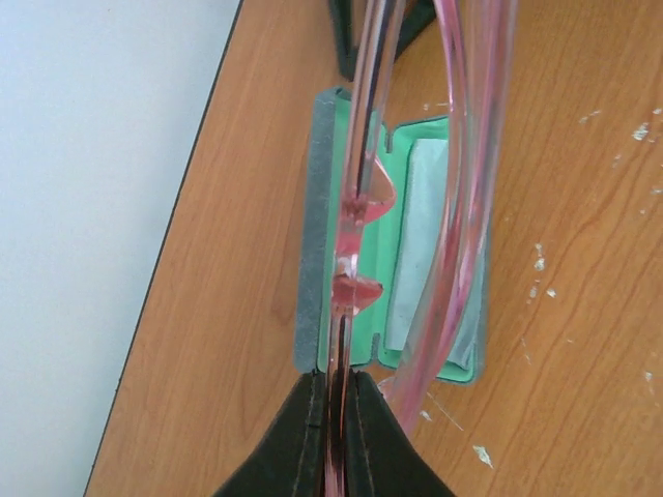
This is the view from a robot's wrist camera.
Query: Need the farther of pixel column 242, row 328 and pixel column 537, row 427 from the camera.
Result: pixel column 242, row 328
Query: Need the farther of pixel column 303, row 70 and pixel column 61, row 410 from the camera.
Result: pixel column 61, row 410
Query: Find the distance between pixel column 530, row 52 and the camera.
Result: approx. 24.1 centimeters
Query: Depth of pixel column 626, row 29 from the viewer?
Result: approx. 21.3 centimeters
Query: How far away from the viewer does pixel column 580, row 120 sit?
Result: approx. 22.1 centimeters
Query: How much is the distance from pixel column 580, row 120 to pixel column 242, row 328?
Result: approx. 29.6 centimeters
